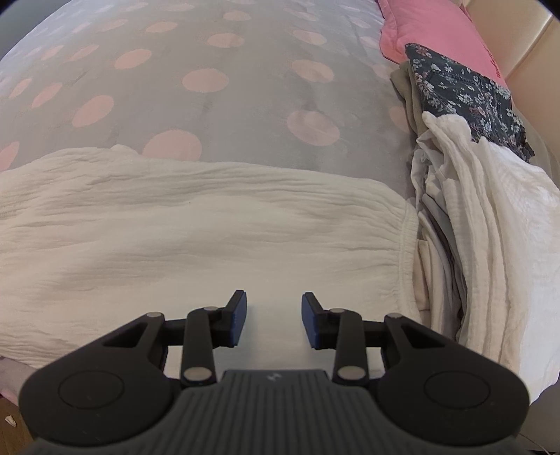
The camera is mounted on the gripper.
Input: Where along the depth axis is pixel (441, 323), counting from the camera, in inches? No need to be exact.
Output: Around 8 inches
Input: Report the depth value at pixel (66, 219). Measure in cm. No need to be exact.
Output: Around 22 centimetres
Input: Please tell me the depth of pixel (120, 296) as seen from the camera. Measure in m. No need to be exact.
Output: Around 0.20 metres
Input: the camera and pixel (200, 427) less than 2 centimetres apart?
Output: No
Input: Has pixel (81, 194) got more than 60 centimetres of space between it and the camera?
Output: No
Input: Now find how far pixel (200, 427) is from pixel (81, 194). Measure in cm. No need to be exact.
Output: Around 28 centimetres
